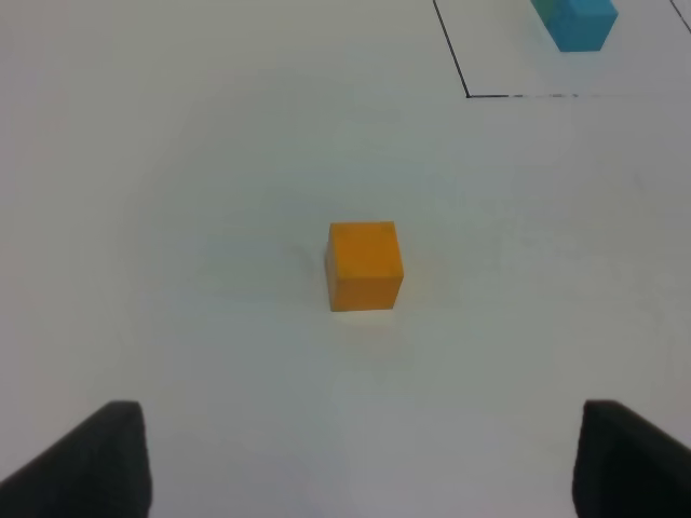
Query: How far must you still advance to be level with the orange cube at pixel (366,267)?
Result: 23.0 cm
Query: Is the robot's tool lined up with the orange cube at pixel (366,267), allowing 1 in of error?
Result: no
